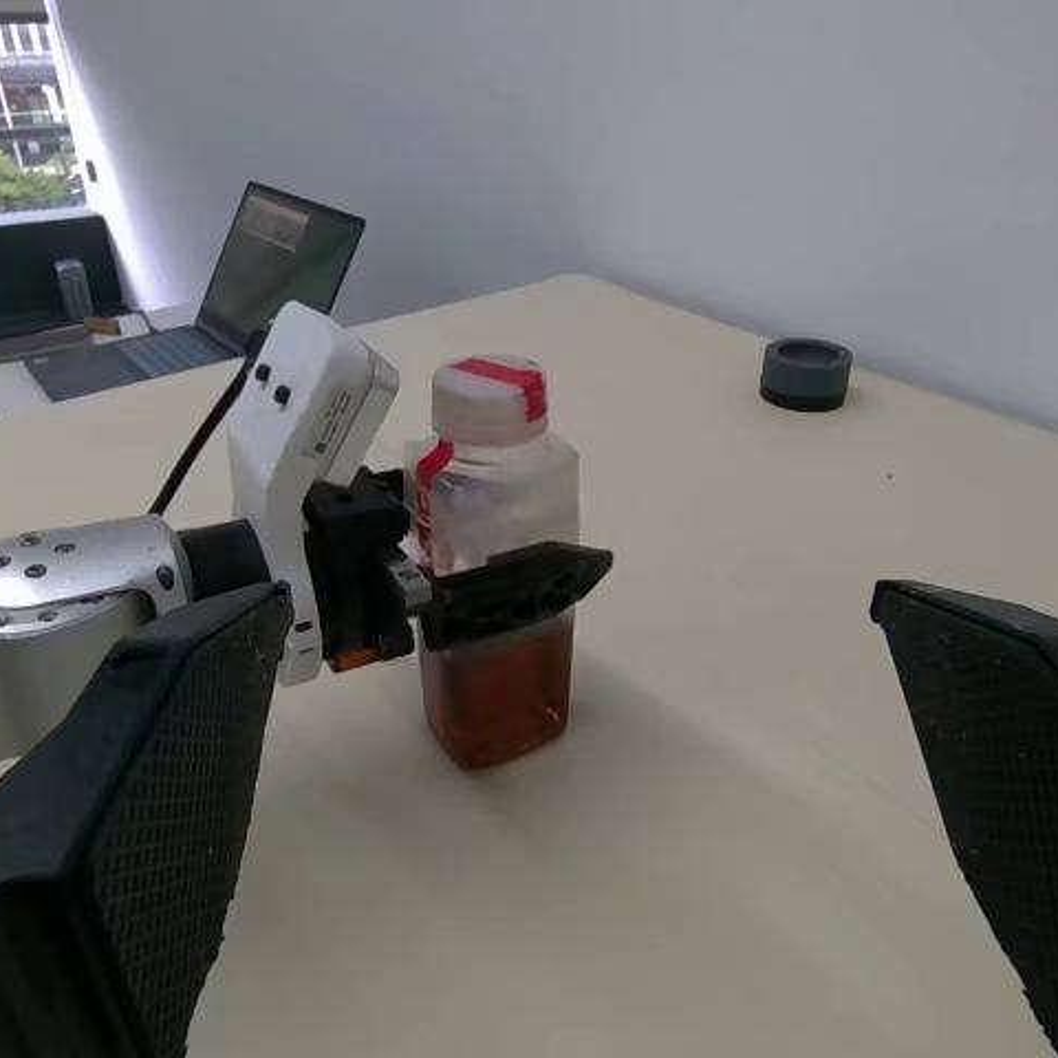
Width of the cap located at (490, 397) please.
3.7 centimeters
